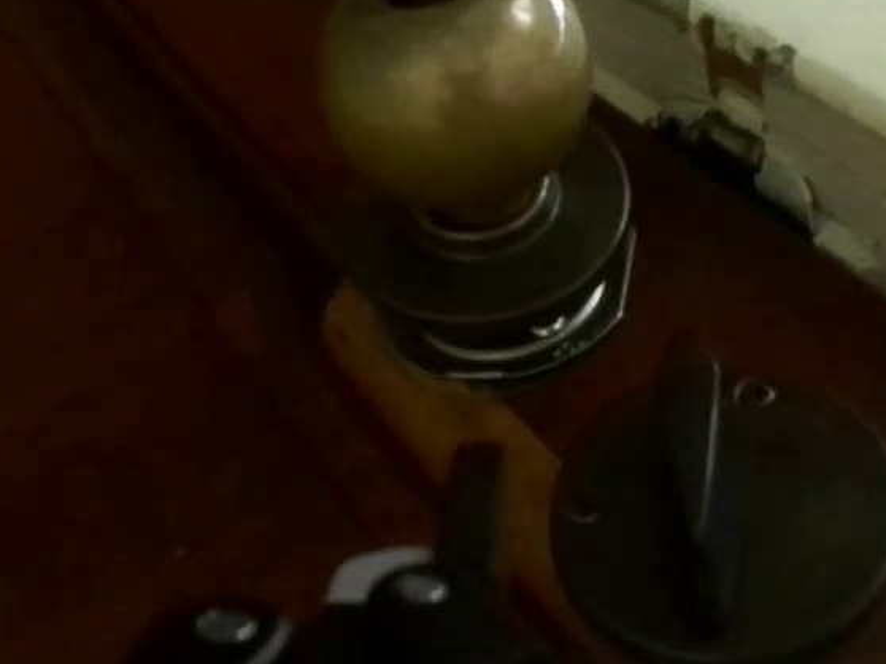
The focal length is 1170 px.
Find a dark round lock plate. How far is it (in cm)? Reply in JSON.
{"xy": [810, 540], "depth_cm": 20.2}
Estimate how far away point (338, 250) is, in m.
0.25
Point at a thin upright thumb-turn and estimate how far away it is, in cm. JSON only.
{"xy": [701, 477], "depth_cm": 18.8}
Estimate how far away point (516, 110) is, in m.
0.21
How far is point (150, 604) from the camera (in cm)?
25.0
